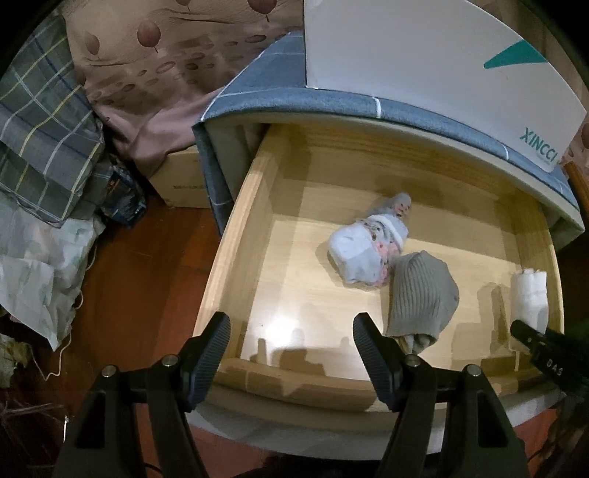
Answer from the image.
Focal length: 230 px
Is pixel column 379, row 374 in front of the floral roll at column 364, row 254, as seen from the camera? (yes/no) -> Yes.
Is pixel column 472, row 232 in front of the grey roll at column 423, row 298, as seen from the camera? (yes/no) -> No.
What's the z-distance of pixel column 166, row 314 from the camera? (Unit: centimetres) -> 55 cm.
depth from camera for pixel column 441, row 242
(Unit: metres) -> 0.24 m.
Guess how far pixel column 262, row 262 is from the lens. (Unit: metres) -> 0.24 m.
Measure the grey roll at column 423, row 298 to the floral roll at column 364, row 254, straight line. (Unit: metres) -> 0.07 m.
